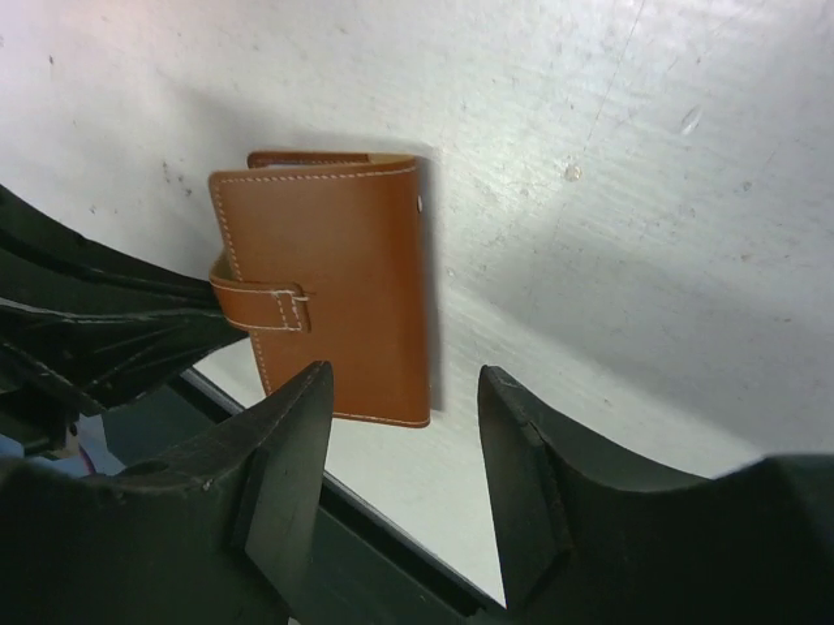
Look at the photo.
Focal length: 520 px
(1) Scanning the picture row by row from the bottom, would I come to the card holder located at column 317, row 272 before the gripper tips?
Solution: No
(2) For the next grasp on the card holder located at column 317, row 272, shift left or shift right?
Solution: Left
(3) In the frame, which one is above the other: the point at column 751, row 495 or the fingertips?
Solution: The fingertips
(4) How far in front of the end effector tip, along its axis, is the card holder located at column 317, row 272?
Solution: About 4.6 centimetres
